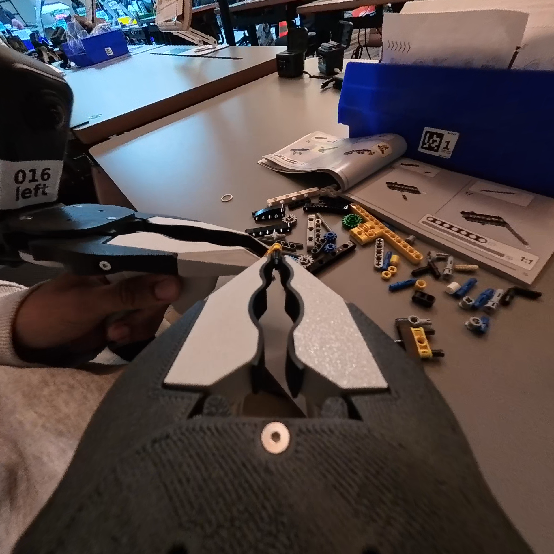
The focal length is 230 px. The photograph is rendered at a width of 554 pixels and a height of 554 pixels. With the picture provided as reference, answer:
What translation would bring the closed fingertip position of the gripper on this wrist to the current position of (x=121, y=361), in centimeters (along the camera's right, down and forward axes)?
(-13.0, 8.6, 4.2)

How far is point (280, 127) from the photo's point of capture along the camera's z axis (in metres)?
0.465

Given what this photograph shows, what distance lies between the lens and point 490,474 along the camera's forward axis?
0.417 ft

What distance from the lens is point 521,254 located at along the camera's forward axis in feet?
0.662

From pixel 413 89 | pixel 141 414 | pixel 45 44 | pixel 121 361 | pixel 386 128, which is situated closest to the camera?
pixel 141 414

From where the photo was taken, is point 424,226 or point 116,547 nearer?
point 116,547

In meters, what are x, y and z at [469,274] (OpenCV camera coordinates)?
(0.169, -0.002, 0.204)

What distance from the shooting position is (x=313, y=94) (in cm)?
55.5

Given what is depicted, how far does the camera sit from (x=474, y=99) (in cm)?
23.5

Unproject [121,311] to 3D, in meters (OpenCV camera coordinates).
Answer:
(-0.113, 0.025, 0.169)

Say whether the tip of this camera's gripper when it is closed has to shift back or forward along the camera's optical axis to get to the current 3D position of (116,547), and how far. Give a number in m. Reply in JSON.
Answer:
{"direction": "back", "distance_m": 0.116}

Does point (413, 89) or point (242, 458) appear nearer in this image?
point (242, 458)

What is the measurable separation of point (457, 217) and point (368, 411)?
0.860 ft

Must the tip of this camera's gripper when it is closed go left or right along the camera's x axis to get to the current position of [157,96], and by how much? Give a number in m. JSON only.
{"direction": "left", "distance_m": 0.329}

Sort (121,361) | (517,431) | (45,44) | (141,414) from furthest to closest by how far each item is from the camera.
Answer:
(45,44), (121,361), (517,431), (141,414)

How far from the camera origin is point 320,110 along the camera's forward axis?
1.599ft

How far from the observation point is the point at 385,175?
29.8 cm

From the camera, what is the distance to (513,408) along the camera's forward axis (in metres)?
0.143

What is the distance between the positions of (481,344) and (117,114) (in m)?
0.820

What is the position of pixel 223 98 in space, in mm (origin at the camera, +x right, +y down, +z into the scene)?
(-147, -490, 640)

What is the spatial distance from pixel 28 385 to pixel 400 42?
450 mm

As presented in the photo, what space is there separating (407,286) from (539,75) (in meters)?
0.205

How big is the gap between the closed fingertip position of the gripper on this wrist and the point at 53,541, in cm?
13.3

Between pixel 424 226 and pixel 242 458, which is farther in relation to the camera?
pixel 424 226

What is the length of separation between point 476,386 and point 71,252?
0.840 ft

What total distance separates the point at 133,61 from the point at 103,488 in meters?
1.737

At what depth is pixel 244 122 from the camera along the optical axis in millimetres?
507
